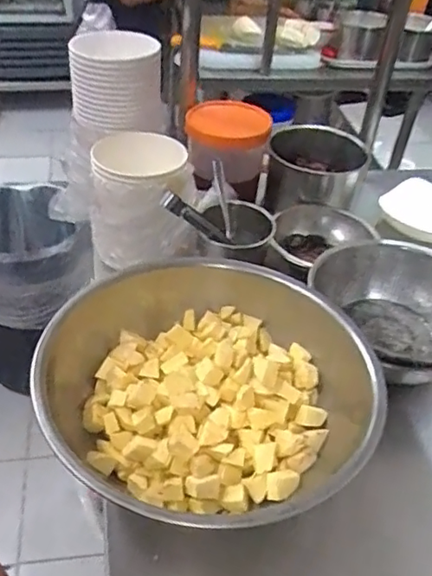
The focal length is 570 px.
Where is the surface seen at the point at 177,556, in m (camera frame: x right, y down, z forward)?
(-0.043, 0.301, 0.622)

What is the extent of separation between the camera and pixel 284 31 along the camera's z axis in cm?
179.2

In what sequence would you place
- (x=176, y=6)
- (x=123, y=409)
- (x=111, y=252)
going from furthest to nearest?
(x=176, y=6) > (x=111, y=252) > (x=123, y=409)

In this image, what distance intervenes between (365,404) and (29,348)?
1202 mm

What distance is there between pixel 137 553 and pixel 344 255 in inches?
19.08

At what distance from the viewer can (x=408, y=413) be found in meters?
0.707

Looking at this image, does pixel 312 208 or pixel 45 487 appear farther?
pixel 45 487

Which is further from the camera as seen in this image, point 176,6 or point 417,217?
point 176,6

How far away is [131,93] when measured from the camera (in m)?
0.926

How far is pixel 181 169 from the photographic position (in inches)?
33.01

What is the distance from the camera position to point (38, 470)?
5.214ft

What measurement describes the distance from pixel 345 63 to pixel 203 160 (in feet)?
2.767

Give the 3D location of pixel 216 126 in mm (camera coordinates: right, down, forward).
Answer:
(-1, -275, 981)

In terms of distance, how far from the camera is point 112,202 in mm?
819

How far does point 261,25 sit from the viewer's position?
1.694 metres

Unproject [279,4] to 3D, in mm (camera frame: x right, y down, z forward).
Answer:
(227, -1026, 2111)

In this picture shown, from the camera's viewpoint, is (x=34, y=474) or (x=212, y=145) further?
(x=34, y=474)

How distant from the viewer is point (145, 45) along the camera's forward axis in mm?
932

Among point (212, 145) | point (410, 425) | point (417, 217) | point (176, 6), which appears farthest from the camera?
point (176, 6)

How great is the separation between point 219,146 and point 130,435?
1.791ft

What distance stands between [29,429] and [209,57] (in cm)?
123.8

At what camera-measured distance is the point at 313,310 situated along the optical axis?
2.240ft

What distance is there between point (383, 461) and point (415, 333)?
0.657 ft
